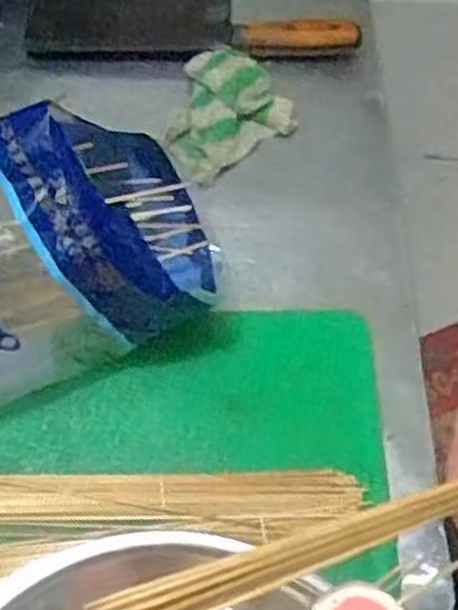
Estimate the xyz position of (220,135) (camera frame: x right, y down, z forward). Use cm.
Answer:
(-0.8, -14.8, 73.9)

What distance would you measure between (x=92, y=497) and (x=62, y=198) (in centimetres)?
22.3

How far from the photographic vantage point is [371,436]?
0.646m

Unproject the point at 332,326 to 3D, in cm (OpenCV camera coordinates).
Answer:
(7.8, 1.6, 66.2)

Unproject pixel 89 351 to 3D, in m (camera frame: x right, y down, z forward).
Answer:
(-0.098, 0.033, 0.594)

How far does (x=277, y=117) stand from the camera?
0.756 metres

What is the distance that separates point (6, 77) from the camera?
2.591 ft

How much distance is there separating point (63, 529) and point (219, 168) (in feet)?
1.080

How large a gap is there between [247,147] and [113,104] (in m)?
0.146

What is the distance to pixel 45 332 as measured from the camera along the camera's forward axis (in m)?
0.584

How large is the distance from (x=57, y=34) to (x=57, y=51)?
0.017 metres

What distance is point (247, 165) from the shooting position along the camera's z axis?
0.743 metres

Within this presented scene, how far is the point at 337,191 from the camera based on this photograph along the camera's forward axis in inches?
30.24

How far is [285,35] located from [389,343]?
297 mm

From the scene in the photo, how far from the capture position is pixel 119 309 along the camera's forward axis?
553mm

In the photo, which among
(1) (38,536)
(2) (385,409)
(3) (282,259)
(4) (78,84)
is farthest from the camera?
(4) (78,84)

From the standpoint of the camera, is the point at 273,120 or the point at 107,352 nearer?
the point at 107,352

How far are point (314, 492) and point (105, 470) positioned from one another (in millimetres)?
150

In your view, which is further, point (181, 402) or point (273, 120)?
point (273, 120)

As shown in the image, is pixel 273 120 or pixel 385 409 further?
pixel 273 120

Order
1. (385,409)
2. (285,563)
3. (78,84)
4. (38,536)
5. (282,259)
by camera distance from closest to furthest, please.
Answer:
1. (285,563)
2. (38,536)
3. (385,409)
4. (282,259)
5. (78,84)

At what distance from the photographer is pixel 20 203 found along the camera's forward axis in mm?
483

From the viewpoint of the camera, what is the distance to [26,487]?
1.939 feet
